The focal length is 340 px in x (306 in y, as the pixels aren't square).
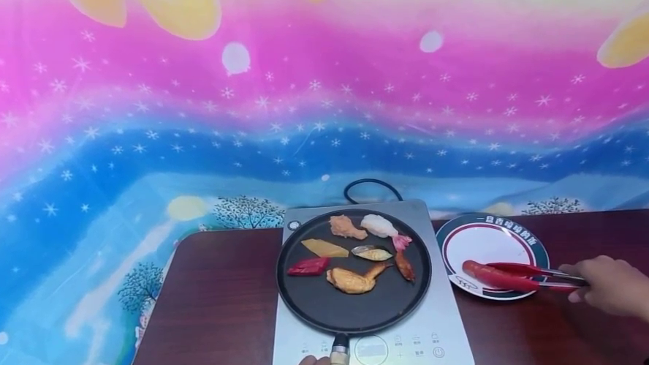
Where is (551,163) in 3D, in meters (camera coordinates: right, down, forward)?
(0.380, -0.036, 0.555)

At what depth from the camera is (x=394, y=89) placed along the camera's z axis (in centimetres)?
48.4

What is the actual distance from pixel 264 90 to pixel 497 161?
38.5cm

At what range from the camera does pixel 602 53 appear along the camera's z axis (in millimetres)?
385

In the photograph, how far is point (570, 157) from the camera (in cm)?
55.9

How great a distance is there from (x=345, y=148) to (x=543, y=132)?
0.310 metres

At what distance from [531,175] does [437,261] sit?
248 millimetres

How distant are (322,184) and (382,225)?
0.144 metres

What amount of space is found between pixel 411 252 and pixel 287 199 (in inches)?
10.26

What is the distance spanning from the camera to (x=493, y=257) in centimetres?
59.8

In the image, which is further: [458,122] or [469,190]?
[469,190]

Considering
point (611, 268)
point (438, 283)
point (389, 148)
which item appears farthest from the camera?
point (389, 148)

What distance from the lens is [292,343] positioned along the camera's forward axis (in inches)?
18.71

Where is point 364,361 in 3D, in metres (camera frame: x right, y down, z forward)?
(0.054, 0.274, 0.448)

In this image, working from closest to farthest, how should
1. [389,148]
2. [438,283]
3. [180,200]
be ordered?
[438,283] → [389,148] → [180,200]

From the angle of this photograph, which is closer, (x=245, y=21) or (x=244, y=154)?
(x=245, y=21)

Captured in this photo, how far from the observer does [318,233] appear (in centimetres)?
61.4

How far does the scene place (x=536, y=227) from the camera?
854 millimetres

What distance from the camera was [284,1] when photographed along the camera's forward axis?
1.449ft

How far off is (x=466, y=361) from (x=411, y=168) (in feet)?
1.160

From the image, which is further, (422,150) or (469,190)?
(469,190)

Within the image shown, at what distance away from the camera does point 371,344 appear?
0.463 metres

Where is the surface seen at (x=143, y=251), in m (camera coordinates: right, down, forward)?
(-0.314, 0.135, 0.613)
